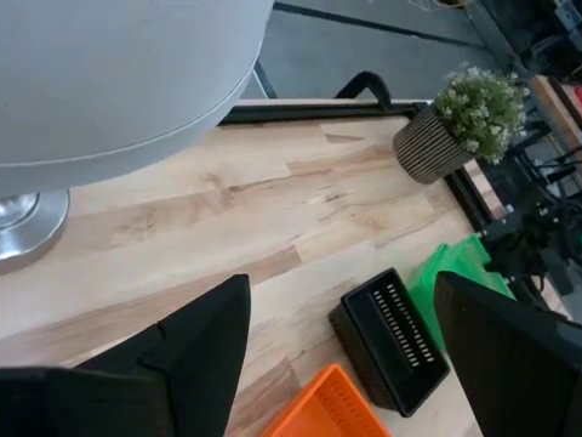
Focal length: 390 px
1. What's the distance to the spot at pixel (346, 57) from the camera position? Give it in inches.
The spot at pixel (346, 57) sits about 102.5 in away.
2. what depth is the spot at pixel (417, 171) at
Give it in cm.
77.5 cm or so.
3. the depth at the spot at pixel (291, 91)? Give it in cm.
It's about 210.0 cm away.
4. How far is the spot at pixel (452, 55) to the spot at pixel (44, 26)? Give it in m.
~4.324 m
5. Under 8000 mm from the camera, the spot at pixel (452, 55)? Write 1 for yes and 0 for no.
1
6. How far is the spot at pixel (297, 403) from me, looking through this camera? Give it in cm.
That's 36.8 cm.
